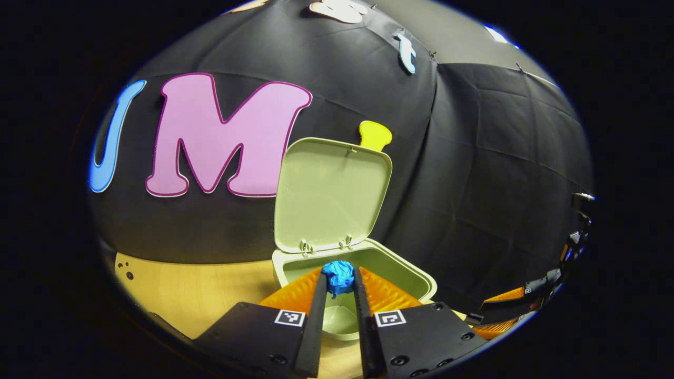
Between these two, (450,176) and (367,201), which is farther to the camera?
(450,176)

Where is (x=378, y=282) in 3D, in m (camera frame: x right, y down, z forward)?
(0.030, 0.074, 0.106)

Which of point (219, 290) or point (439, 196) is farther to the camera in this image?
point (439, 196)

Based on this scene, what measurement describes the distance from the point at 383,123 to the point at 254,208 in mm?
482

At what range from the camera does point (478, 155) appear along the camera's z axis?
590 millimetres

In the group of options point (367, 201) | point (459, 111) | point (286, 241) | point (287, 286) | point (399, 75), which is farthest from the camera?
point (459, 111)

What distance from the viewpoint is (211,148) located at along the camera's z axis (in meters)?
0.251

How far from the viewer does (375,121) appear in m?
0.474

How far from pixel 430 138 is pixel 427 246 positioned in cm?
62.1

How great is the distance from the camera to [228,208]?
0.340m

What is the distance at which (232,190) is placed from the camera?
32.4 cm

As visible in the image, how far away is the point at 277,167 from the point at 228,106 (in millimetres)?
198

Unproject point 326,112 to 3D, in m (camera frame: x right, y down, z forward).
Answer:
(-0.027, -0.231, 0.373)

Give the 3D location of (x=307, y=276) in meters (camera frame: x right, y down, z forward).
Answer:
(-0.024, 0.075, 0.119)

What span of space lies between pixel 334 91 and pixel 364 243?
413mm

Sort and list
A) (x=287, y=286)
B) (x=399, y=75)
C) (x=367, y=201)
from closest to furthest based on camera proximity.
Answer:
(x=287, y=286), (x=367, y=201), (x=399, y=75)

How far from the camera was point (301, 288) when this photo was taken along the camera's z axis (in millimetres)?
98

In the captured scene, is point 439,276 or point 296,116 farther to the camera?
point 439,276

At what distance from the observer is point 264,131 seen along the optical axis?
30.7 centimetres

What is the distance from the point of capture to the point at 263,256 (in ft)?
1.551

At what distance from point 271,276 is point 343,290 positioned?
47.1cm

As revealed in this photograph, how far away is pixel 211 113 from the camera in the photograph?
0.223 metres

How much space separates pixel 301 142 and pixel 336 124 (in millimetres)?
250
